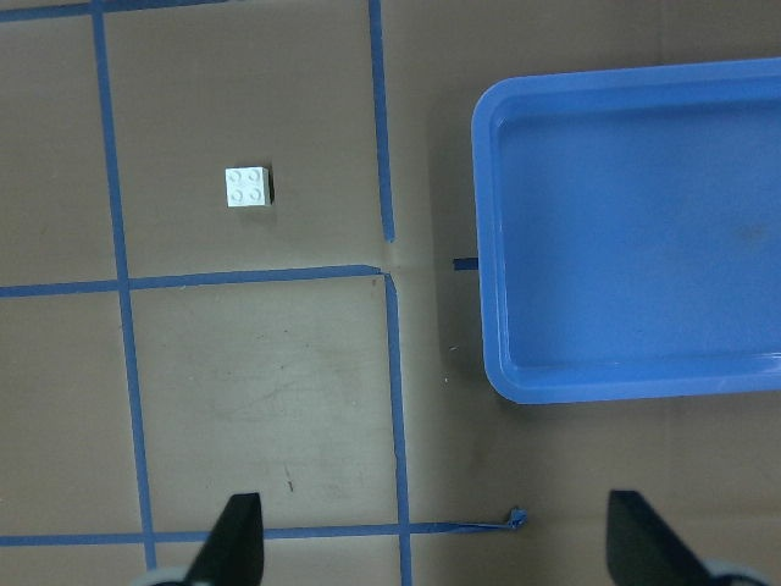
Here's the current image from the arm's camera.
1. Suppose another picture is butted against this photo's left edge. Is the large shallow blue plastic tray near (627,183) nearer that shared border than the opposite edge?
no
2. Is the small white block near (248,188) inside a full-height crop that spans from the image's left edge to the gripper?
yes
